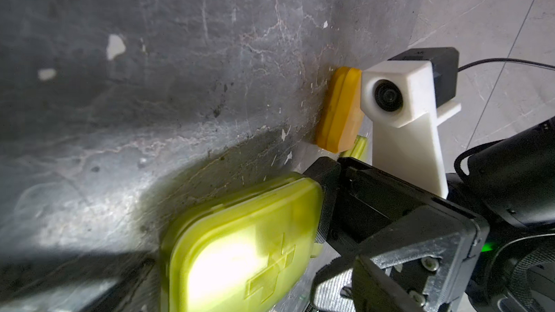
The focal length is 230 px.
For alignment with the lid near (238, 245), what lateral step should the arm take? Reply in plain English. Roughly 7 millimetres to the left for the lid near (238, 245).
distance camera the lid near (238, 245)
Reply in plain English. The camera is 100 millimetres from the lid near (238, 245).
